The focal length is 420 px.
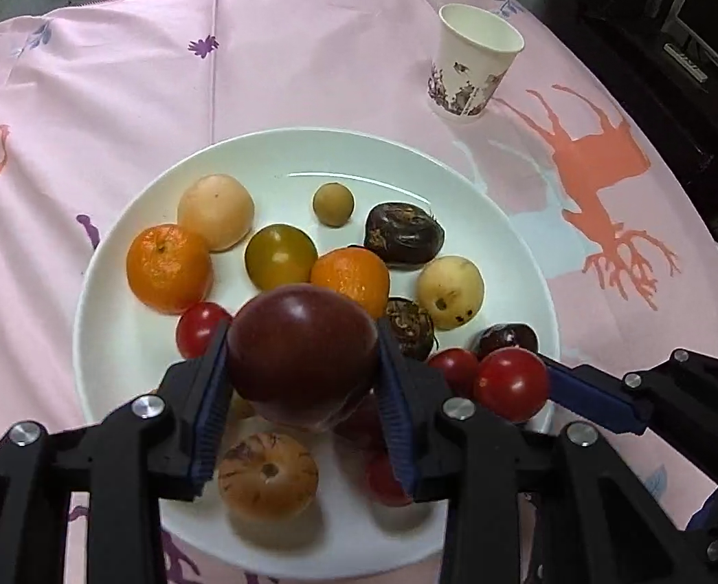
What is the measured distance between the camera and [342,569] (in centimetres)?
15.1

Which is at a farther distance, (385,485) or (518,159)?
(518,159)

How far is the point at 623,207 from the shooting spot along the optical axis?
0.30 m

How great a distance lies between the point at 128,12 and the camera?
0.34 meters

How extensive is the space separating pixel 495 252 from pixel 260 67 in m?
0.25

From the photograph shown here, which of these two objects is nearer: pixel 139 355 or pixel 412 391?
pixel 412 391

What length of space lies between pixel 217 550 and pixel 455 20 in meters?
0.38

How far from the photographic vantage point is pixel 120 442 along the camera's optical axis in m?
0.07

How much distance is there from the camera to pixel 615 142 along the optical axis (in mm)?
333

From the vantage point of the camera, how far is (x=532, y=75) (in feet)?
1.22

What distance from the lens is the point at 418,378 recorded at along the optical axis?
99mm

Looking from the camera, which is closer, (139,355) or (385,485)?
(385,485)

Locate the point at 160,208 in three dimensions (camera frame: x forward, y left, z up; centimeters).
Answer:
(22.0, 11.4, 4.6)

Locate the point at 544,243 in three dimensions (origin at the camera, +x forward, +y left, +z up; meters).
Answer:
(0.281, -0.133, 0.030)

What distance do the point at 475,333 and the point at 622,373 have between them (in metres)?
0.12

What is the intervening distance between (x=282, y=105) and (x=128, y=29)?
210 millimetres

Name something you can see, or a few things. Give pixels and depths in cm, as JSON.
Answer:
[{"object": "green tomato", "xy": [279, 254], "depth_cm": 20.7}, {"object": "yellow fruit", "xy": [450, 291], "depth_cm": 21.6}, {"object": "dark red plum", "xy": [302, 355], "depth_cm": 9.6}, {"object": "paper cup", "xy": [474, 65], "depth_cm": 27.4}, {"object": "white plate", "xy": [503, 228], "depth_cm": 25.0}]

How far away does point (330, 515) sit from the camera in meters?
0.18
